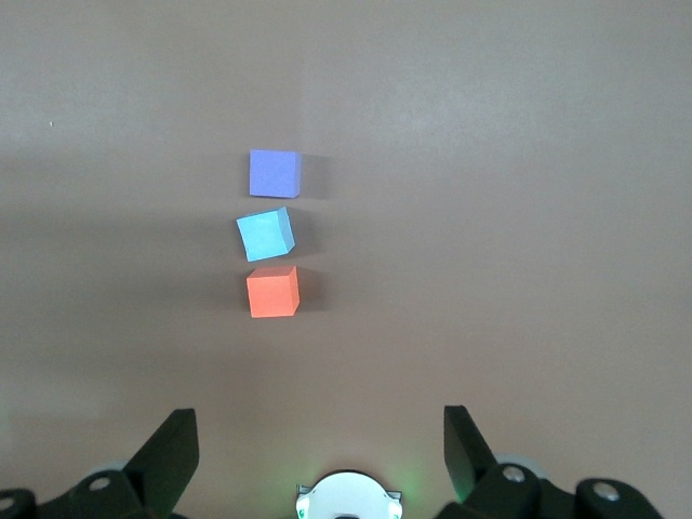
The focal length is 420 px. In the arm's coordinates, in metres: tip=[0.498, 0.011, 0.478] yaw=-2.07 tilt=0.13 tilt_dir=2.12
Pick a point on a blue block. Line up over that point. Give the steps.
Blue block: pixel (266, 234)
Going straight down, the gripper lands at: (358, 229)
Gap right in the picture ≈ -0.124 m
Gap up in the picture ≈ 0.003 m
Picture right, in the arm's axes = (cos(yaw), sin(yaw)) = (cos(-2.07), sin(-2.07)) = (-0.479, -0.878)
Picture up, in the arm's axes = (-sin(yaw), cos(yaw)) = (0.878, -0.479)
Move = gap right × picture right + gap up × picture up = -0.124 × (-0.479, -0.878) + 0.003 × (0.878, -0.479) = (0.062, 0.107) m
Goal = tip + move = (0.498, 0.011) + (0.062, 0.107) = (0.560, 0.118) m
Length of the move = √(0.062² + 0.107²) = 0.124 m
Lined up before moving (within 0.02 m)? 0.124 ≥ 0.02, so no
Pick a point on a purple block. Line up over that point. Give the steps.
Purple block: pixel (275, 174)
Going straight down, the gripper lands at: (358, 229)
Gap right in the picture ≈ -0.107 m
Gap up in the picture ≈ 0.083 m
Picture right, in the arm's axes = (cos(yaw), sin(yaw)) = (cos(-2.07), sin(-2.07)) = (-0.479, -0.878)
Picture up, in the arm's axes = (-sin(yaw), cos(yaw)) = (0.878, -0.479)
Move = gap right × picture right + gap up × picture up = -0.107 × (-0.479, -0.878) + 0.083 × (0.878, -0.479) = (0.124, 0.054) m
Goal = tip + move = (0.498, 0.011) + (0.124, 0.054) = (0.622, 0.065) m
Length of the move = √(0.124² + 0.054²) = 0.135 m
Lined up before moving (within 0.02 m)? 0.135 ≥ 0.02, so no
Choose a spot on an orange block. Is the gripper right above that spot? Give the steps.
Orange block: pixel (271, 292)
Going straight down, the gripper lands at: (358, 229)
Gap right in the picture ≈ -0.121 m
Gap up in the picture ≈ -0.082 m
Picture right, in the arm's axes = (cos(yaw), sin(yaw)) = (cos(-2.07), sin(-2.07)) = (-0.479, -0.878)
Picture up, in the arm's axes = (-sin(yaw), cos(yaw)) = (0.878, -0.479)
Move = gap right × picture right + gap up × picture up = -0.121 × (-0.479, -0.878) + (-0.082) × (0.878, -0.479) = (-0.014, 0.146) m
Goal = tip + move = (0.498, 0.011) + (-0.014, 0.146) = (0.484, 0.157) m
Length of the move = √((-0.014)² + 0.146²) = 0.147 m
Lined up (within 0.02 m)? 0.147 ≥ 0.02, so no
